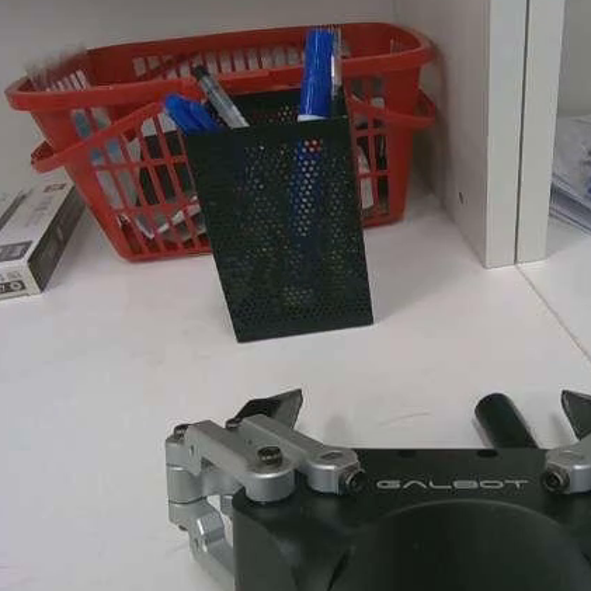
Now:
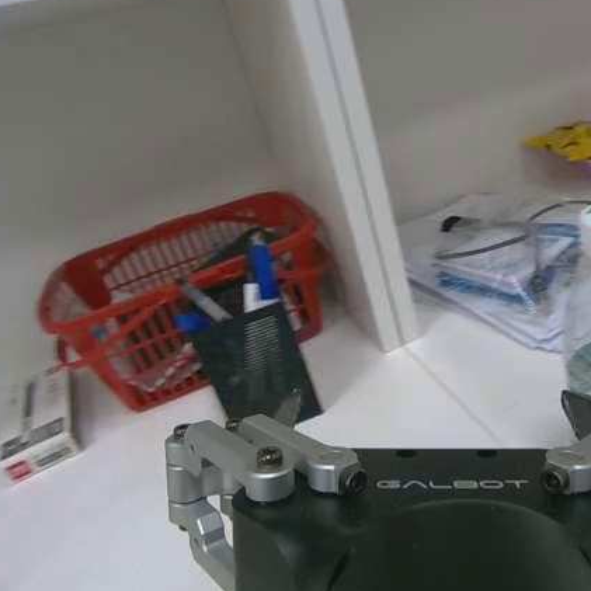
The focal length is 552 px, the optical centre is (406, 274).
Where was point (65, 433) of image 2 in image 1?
[23, 260]
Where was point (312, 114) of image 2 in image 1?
out of view
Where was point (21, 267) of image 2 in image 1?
[41, 45]
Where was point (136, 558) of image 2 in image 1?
[25, 466]
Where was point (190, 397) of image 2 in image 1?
[202, 262]
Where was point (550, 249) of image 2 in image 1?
out of view
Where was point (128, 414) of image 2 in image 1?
[118, 261]
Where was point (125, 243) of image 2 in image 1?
[174, 46]
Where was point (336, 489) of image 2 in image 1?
on the gripper
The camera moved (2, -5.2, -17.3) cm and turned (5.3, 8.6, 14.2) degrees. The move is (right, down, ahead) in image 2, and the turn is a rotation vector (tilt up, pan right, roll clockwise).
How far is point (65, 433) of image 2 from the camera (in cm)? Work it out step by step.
In image 1: (23, 260)
Lens distortion: small
Without the rotation = (23, 260) rotated by (-5.3, -8.6, -14.2) degrees = (-103, 431)
Shift in x = -103 - 65 = -168 px
Pixels from centre = -103 - 406 = -509 px
Depth = (focal length * move right - pixels from centre * move ahead) / shift = (552 * 2 - (-509) * (-17.3)) / (-168) = (1104 - 8805.7) / (-168) = -7701.7 / (-168) = 45.8 cm
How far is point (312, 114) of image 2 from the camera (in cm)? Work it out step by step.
In image 1: out of view, so can't triangulate
Depth by eye ≈ 42.8 cm
